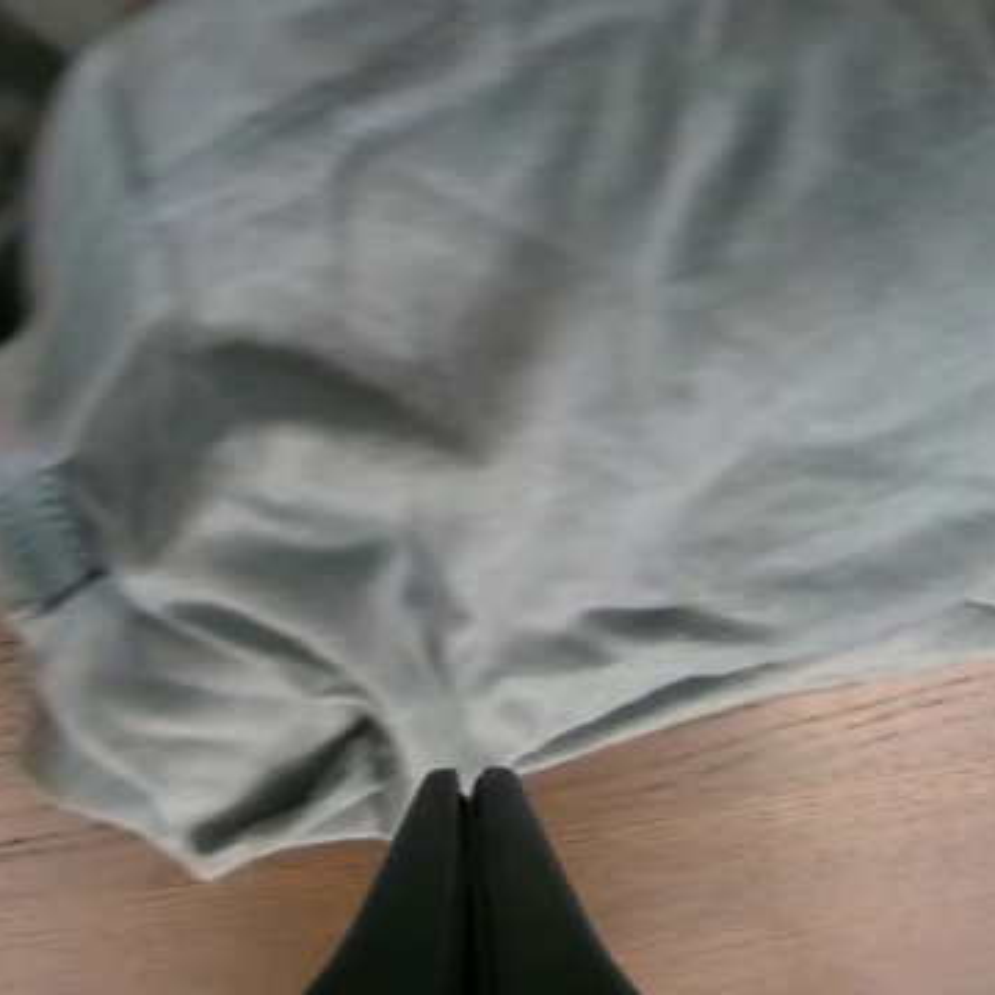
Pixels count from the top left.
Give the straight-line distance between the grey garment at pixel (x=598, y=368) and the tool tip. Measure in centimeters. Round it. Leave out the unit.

6

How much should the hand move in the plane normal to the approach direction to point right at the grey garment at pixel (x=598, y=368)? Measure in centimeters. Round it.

right by 2, up by 4

